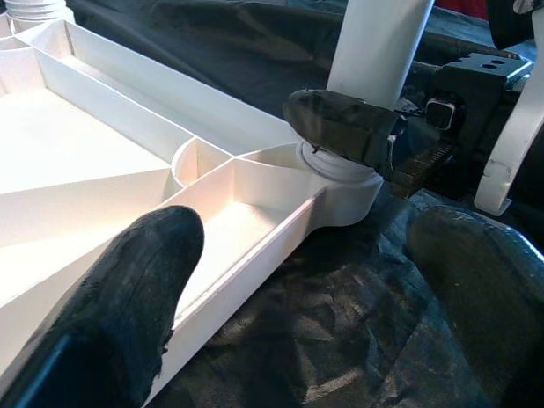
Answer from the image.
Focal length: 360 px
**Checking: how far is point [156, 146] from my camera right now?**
~24.1 cm

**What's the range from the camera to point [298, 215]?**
~18.1 cm

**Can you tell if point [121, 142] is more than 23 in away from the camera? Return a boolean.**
False

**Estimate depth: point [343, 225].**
~22.2 cm

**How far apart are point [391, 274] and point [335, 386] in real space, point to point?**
~7.3 cm

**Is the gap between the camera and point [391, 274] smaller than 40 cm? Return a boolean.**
True

